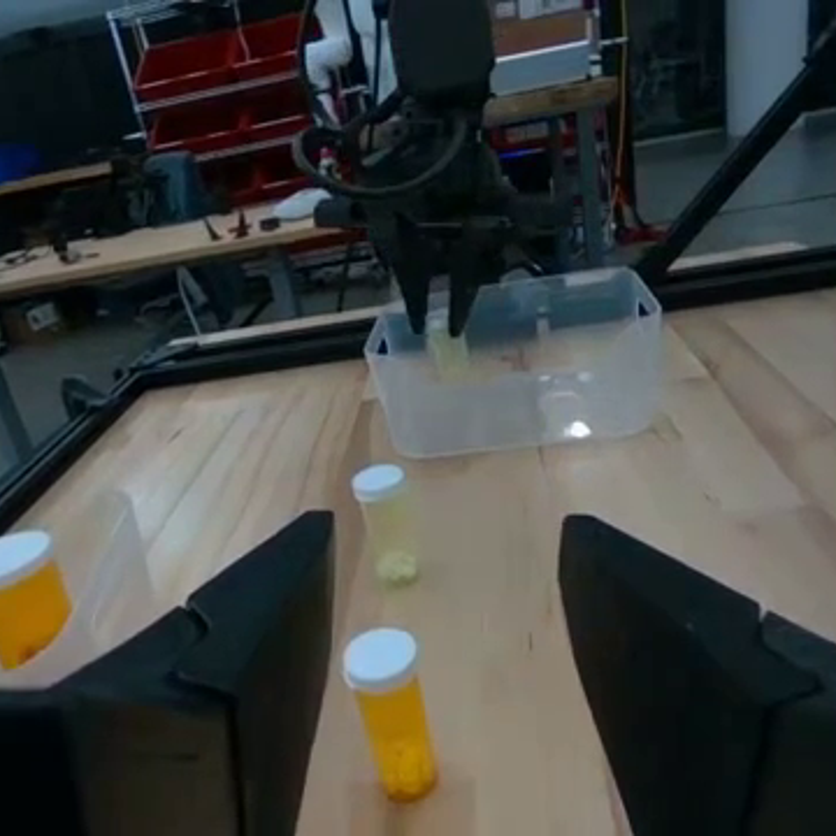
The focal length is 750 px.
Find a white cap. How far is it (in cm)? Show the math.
Position in the image: (379, 658)
Edge pixels: (344, 661), (414, 661)
Apparent span = 414 - 344 = 70 px
Real span: about 2.5 cm
Distance from the camera = focal length * real span / apparent span = 750 * 2.5 / 70 = 26.8 cm
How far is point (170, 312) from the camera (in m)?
3.741
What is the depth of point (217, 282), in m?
3.322
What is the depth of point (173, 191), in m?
3.349
